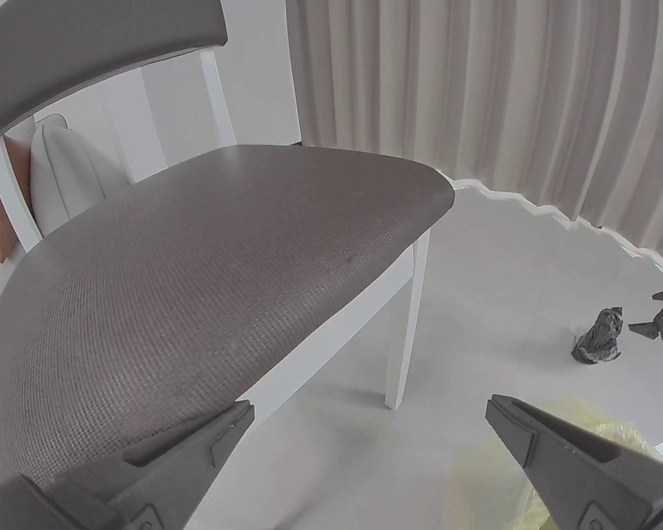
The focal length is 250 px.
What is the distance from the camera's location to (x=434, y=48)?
96.6 centimetres

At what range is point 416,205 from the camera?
0.538ft

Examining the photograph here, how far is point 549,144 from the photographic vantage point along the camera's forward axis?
2.676 feet

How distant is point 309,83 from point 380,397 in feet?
6.404

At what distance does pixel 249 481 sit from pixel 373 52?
6.002ft

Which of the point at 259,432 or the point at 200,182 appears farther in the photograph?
the point at 259,432

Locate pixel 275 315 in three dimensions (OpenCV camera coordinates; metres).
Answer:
(-0.024, 0.021, 0.105)

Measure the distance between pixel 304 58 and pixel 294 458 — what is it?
2.124 m

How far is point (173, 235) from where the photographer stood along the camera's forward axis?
15.9 centimetres

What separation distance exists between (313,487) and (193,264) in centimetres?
45.6

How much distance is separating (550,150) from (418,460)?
1.268m

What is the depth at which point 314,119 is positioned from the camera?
1761mm

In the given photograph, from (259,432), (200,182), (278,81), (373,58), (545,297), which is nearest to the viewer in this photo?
(200,182)

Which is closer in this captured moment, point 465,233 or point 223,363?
point 223,363

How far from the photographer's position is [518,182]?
104.8 centimetres

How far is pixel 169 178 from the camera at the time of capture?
27.6cm

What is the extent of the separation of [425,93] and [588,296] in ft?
3.902

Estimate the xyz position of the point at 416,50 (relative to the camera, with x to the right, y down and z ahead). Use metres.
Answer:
(0.394, -1.090, 1.010)

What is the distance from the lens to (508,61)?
29.58 inches

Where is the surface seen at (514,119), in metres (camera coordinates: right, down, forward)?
(0.806, -0.676, 0.885)

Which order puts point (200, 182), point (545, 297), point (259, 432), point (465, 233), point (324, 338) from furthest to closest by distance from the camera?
1. point (465, 233)
2. point (545, 297)
3. point (259, 432)
4. point (200, 182)
5. point (324, 338)

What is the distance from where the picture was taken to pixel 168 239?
155mm
